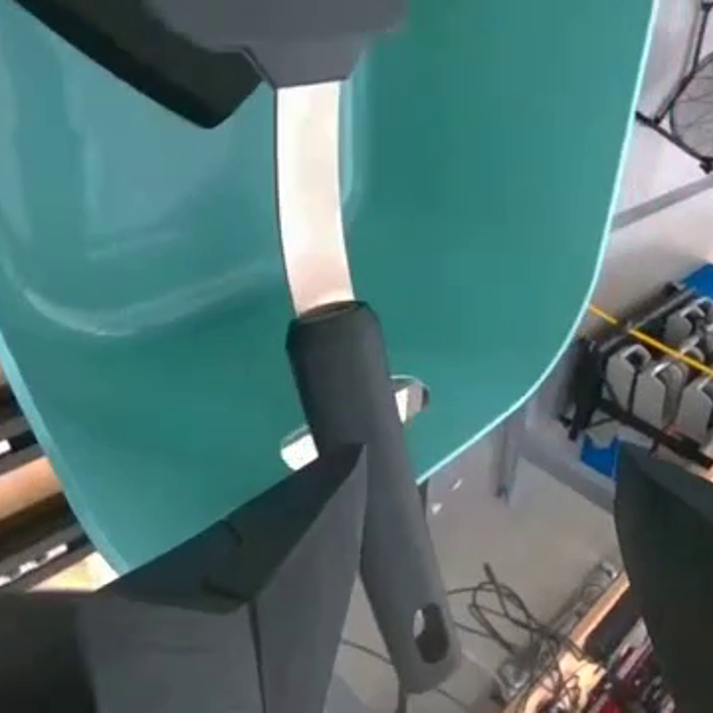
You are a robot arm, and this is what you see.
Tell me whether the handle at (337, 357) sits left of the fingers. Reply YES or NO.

YES.

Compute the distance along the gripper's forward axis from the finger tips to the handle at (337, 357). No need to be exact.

6cm.

